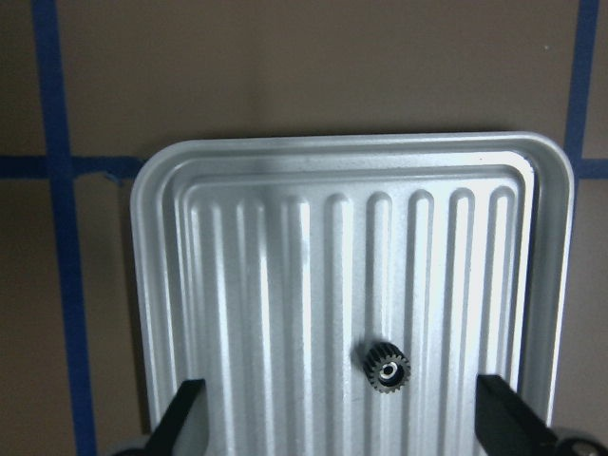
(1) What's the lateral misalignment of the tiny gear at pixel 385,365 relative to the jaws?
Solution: right by 2.7 centimetres
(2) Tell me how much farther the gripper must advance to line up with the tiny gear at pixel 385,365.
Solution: 5.7 centimetres
